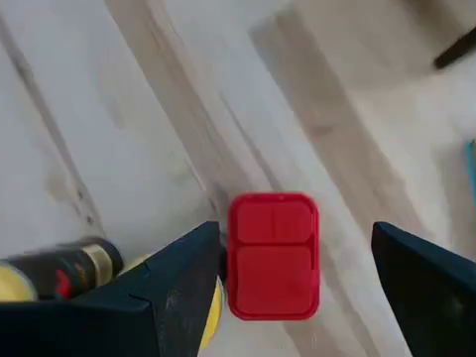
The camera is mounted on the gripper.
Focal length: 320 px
| required jaw opening for the red boxy tin | 4.7 cm. |
| measured depth of the red boxy tin | 16.6 cm. |
